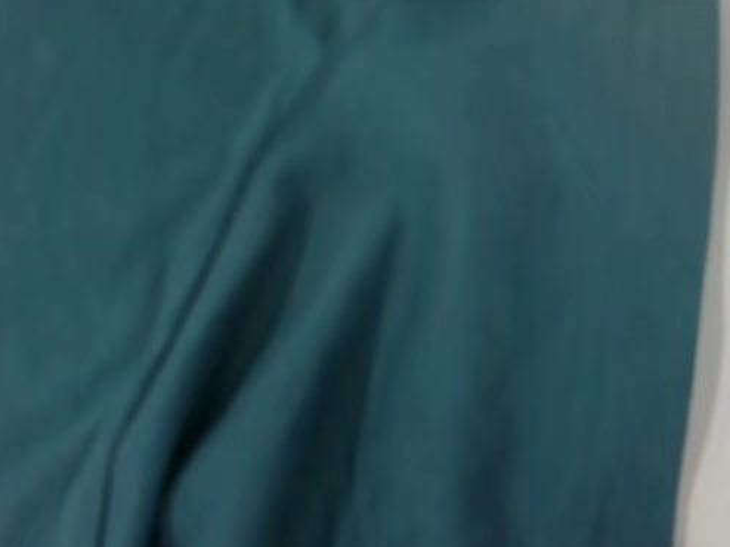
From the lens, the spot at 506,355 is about 0.23 meters away.
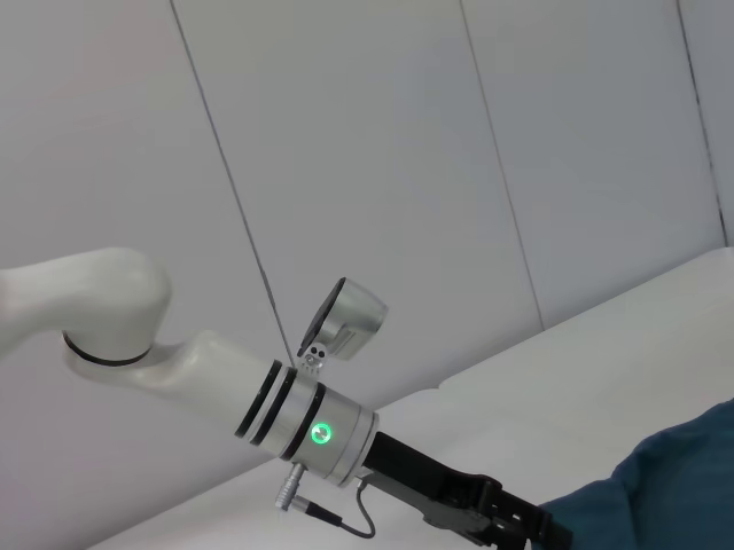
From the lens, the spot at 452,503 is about 0.49 meters away.
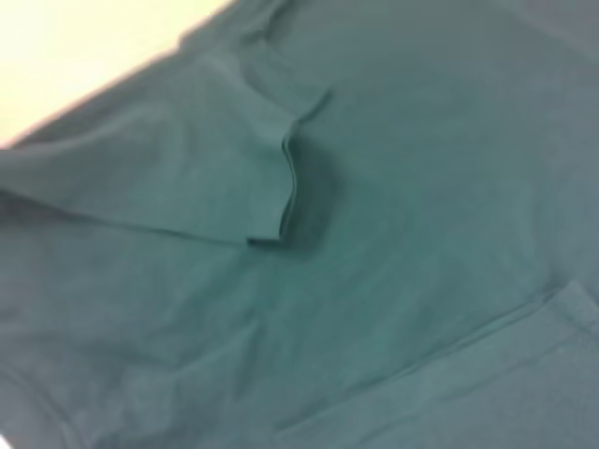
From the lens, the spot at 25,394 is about 0.30 meters away.
